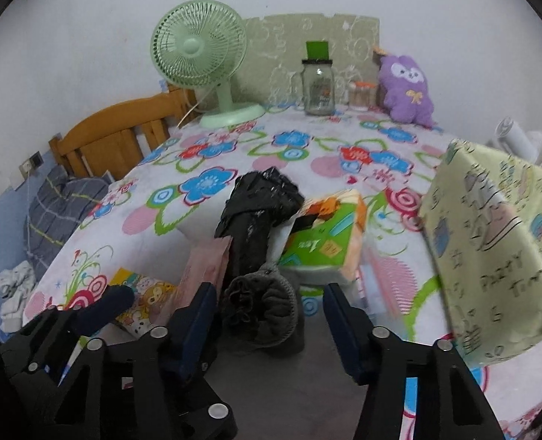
Operator: Please determine whether the rolled dark grey sock located at column 258, row 311 is closer to the camera than the crumpled black plastic bag located at column 258, row 212.
Robot: yes
Operator: Please determine whether the green tissue pack located at column 324, row 239 is closer to the camera than the point at column 273, row 47.
Robot: yes
Operator: Please determine whether the point at column 367, row 322 is closer to the camera than the point at column 439, row 213.
Robot: yes
Operator: Please determine whether the point at column 147, row 95 is closer to the camera than the point at column 223, row 337.
Robot: no
Operator: Please determine whether the point at column 376, row 159 is closer to the camera than the point at column 223, row 148.
Robot: yes
Operator: Based on this photo, what's the distance between the green tissue pack located at column 324, row 239 and the crumpled black plastic bag located at column 258, row 212? [centimetres] Digits only.
Robot: 4.8
Operator: Report the point-to-point distance between the rolled dark grey sock located at column 258, row 311 and the point at column 223, row 337. [centimetres] Digits only.
Robot: 6.1
